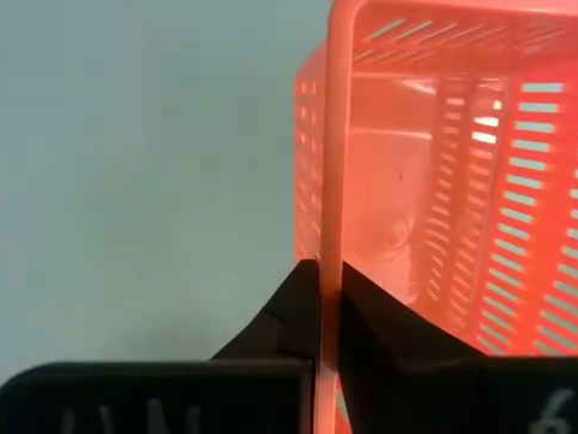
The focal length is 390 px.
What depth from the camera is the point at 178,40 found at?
0.20 metres

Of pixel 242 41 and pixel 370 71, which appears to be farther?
pixel 242 41

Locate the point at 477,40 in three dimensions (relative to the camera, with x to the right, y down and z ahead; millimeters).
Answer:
(59, -55, 120)

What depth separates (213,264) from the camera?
0.757 feet

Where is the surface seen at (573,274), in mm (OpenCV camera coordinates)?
(108, 22, 147)

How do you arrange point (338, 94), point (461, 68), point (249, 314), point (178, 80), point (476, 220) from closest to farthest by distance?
point (338, 94) < point (461, 68) < point (476, 220) < point (178, 80) < point (249, 314)

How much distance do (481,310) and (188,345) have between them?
0.541 feet

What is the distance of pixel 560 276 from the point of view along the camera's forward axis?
5.93 inches

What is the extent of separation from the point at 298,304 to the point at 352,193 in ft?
0.38

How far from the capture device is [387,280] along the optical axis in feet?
0.65

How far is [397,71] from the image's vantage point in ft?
0.55

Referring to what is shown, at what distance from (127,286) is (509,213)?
199 mm

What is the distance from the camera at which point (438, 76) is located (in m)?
0.17

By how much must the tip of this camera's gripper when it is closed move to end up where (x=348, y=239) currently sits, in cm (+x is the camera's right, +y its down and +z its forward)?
(1.7, -0.7, 8.0)

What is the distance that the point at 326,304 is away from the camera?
3.44 inches

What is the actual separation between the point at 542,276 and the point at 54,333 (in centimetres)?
24.6

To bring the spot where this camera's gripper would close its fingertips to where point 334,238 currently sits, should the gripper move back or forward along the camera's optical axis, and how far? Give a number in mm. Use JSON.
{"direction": "back", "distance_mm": 24}

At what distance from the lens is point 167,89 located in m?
0.20

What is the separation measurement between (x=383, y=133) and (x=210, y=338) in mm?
158

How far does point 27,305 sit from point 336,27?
0.726 ft

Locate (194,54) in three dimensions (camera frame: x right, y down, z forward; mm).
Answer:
(-49, -83, 202)

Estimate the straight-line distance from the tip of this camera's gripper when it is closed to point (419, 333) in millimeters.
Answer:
43

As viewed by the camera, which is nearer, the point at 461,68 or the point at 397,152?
the point at 461,68

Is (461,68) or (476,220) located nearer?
(461,68)

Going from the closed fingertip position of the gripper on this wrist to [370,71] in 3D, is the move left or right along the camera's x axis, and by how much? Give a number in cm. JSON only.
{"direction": "right", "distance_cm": 2.3}

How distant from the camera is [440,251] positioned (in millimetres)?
193

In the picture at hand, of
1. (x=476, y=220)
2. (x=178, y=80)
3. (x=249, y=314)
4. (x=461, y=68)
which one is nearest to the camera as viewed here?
(x=461, y=68)
